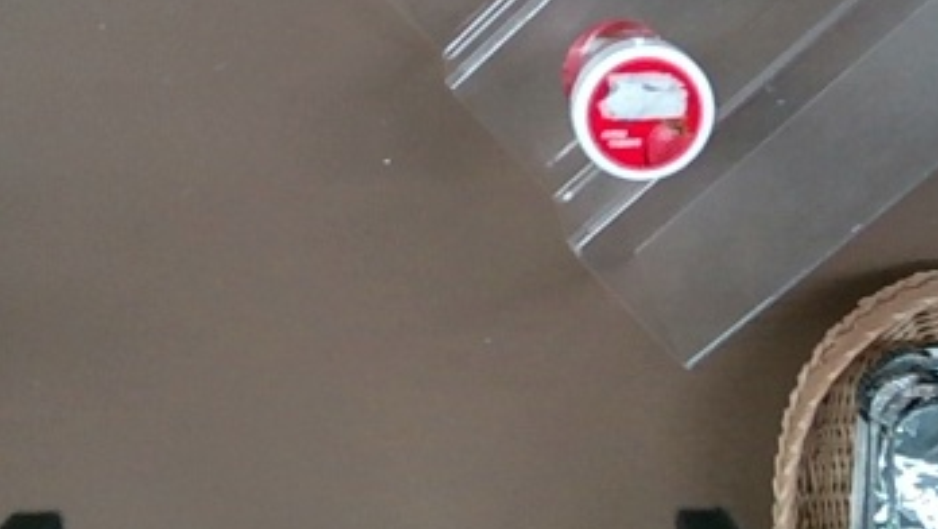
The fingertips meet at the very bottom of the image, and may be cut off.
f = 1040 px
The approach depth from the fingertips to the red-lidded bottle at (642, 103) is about 25.5 centimeters.
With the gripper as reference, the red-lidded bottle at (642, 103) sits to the right.
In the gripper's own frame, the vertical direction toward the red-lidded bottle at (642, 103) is up.
